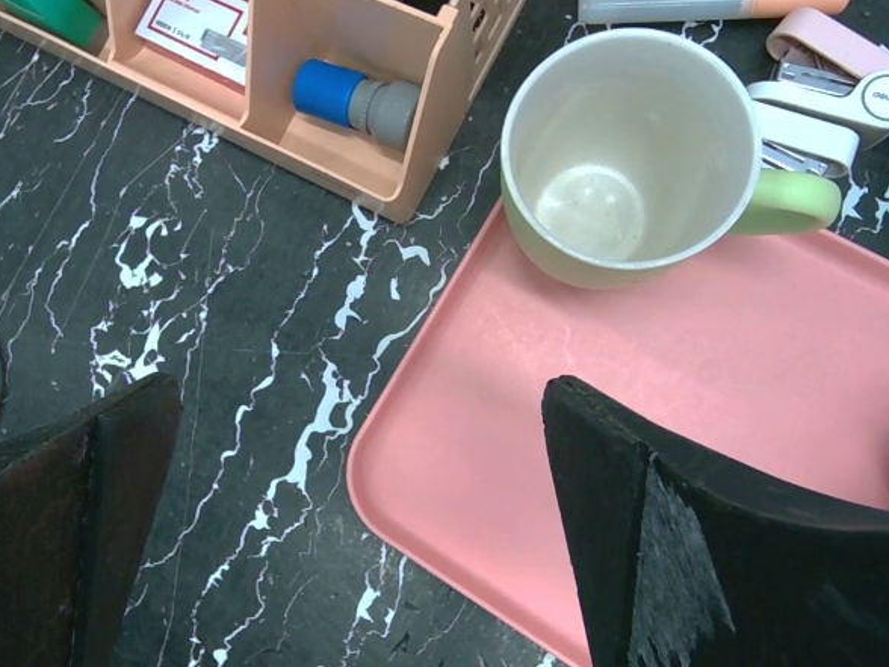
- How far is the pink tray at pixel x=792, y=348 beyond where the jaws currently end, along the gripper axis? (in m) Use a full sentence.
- The approach depth from the fingertips to the pink tray at pixel x=792, y=348 is about 0.089m.
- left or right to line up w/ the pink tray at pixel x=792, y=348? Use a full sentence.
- To grasp the pink tray at pixel x=792, y=348, the jaws have to slide right.
